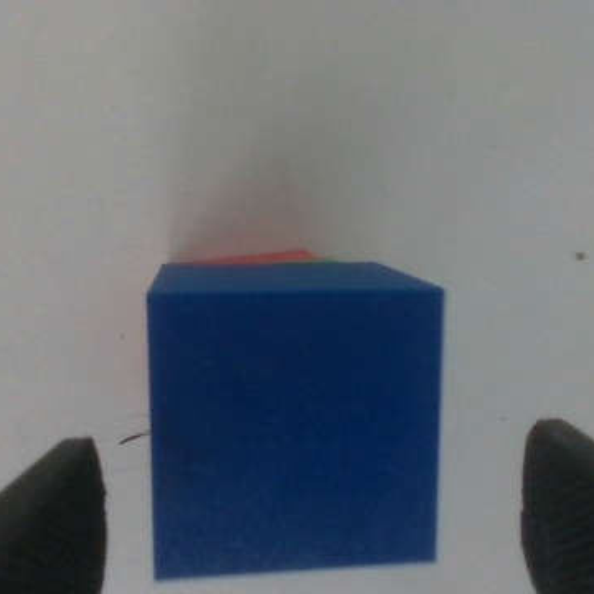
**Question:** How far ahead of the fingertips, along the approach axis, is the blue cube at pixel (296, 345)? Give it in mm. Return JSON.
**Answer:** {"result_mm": 51}

